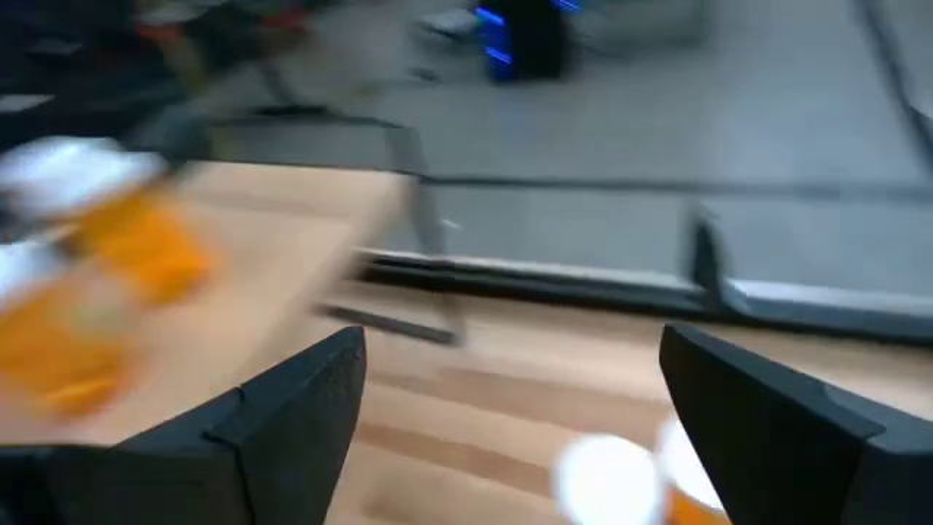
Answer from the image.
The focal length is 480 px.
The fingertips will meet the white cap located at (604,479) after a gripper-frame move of 4.7 cm right, 11.0 cm down and 6.9 cm forward.
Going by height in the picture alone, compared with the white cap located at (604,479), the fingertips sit higher.
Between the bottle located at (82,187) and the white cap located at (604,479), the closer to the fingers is the white cap.
